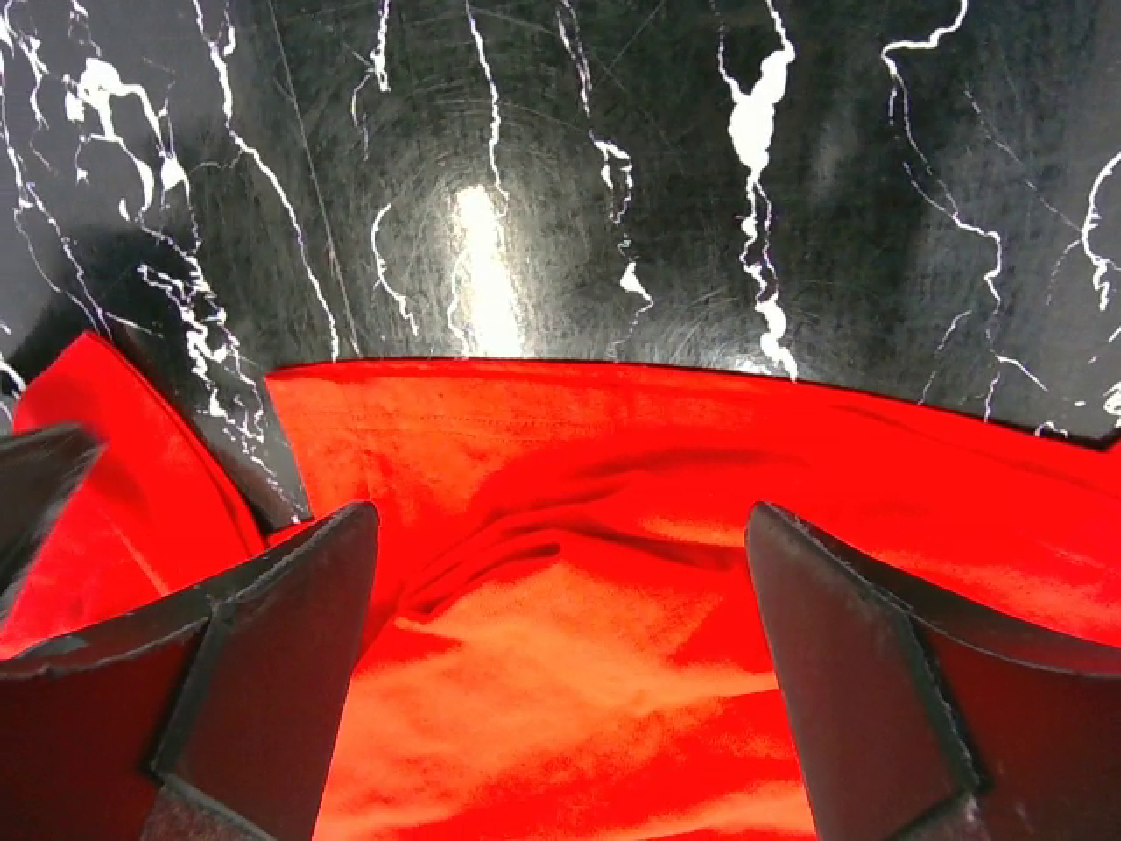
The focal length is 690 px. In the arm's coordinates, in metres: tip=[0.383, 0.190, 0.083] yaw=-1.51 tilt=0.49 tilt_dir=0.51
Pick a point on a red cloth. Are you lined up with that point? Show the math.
Red cloth: pixel (566, 678)
Spot straight below the gripper: (614, 395)
Offset right in the image ≈ -0.011 m
Offset up in the image ≈ -0.097 m
Image right, in the arm's axes = (cos(yaw), sin(yaw)) = (cos(-1.51), sin(-1.51)) = (0.061, -0.998)
Image up, in the arm's axes = (-sin(yaw), cos(yaw)) = (0.998, 0.061)
Move = offset right × image right + offset up × image up = -0.011 × (0.061, -0.998) + (-0.097) × (0.998, 0.061) = (-0.097, 0.005) m
Goal = tip + move = (0.383, 0.190) + (-0.097, 0.005) = (0.286, 0.195) m
Length of the move = √((-0.097)² + 0.005²) = 0.097 m
Lined up (within 0.02 m)? 0.097 ≥ 0.02, so no
